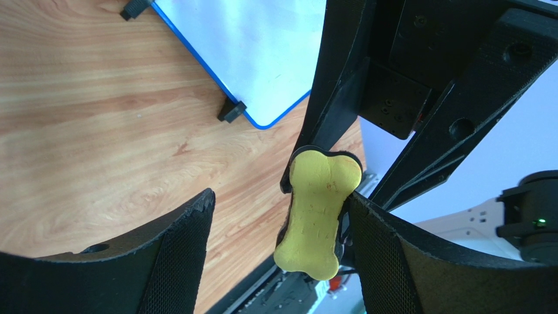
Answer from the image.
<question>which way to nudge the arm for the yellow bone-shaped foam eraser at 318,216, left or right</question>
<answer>right</answer>
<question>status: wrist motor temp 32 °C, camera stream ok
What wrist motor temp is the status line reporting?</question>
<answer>The wrist motor is reported at 32 °C.</answer>
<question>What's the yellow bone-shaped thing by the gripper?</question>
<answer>It looks like a small yellow foam piece, possibly an eraser.</answer>
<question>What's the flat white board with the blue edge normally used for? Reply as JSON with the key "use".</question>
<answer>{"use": "writing or drawing on"}</answer>
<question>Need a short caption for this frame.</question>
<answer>Robot arms over a wooden table</answer>
